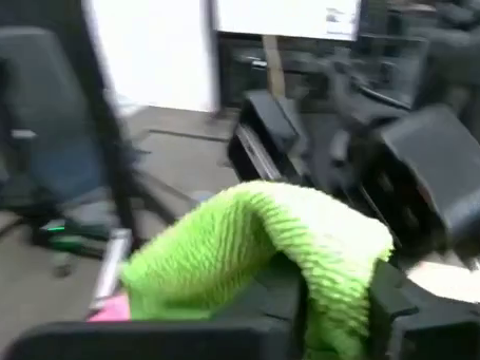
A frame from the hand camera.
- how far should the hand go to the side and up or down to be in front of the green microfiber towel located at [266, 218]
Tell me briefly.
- Just 0.7 inches left and 0.7 inches up.
